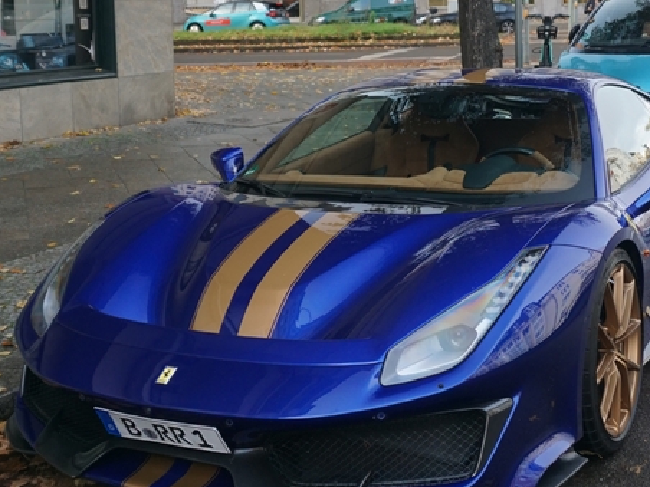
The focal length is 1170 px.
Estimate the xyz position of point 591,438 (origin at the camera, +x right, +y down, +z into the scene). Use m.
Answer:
(0.90, 0.66, 3.94)

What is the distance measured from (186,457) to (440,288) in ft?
3.09

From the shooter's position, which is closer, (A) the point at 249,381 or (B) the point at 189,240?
(A) the point at 249,381

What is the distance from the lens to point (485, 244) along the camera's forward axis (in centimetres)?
392

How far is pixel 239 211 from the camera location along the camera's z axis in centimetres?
453

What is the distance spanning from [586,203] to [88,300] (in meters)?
1.85

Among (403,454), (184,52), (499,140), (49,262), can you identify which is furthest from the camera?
(184,52)

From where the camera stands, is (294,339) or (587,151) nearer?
(294,339)

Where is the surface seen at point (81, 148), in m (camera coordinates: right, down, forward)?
(-2.46, -0.96, 12.01)

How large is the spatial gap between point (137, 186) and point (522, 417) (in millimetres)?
6920

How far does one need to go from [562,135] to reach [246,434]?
212 centimetres

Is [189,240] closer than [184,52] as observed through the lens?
Yes

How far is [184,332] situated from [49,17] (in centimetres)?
1044

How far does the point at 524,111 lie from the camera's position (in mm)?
5009

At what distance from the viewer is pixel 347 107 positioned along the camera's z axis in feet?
18.0

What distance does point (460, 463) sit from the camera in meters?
3.39

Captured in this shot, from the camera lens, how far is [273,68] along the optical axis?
83.2 ft

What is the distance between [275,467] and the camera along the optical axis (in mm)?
3432

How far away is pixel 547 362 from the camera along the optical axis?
3594 millimetres

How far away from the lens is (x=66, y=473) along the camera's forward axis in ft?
12.1

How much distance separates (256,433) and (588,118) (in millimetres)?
2254

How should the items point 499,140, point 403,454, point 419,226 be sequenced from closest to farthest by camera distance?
1. point 403,454
2. point 419,226
3. point 499,140

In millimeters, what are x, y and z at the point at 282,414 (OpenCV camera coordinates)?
(-120, 484, 3319)
